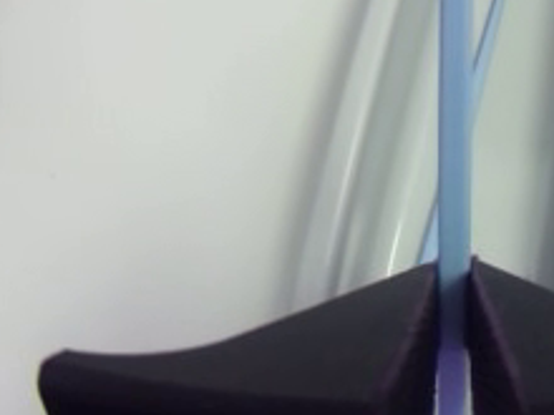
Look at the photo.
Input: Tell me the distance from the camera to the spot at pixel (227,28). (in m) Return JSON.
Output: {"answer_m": 0.254}
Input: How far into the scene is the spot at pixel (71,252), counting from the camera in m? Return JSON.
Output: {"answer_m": 0.246}
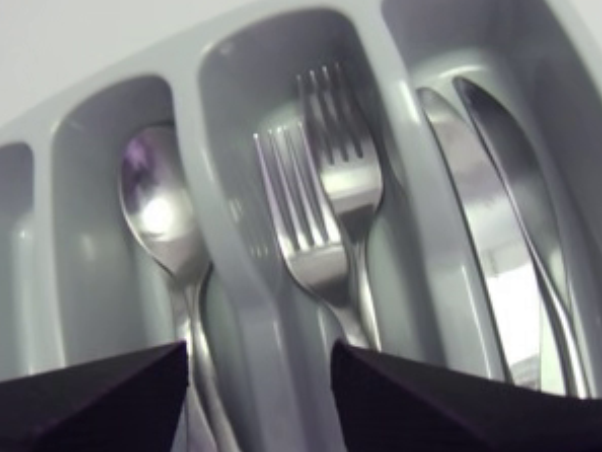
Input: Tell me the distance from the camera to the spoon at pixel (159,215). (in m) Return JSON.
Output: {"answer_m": 0.178}
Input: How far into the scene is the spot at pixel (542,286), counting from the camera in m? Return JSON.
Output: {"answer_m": 0.152}
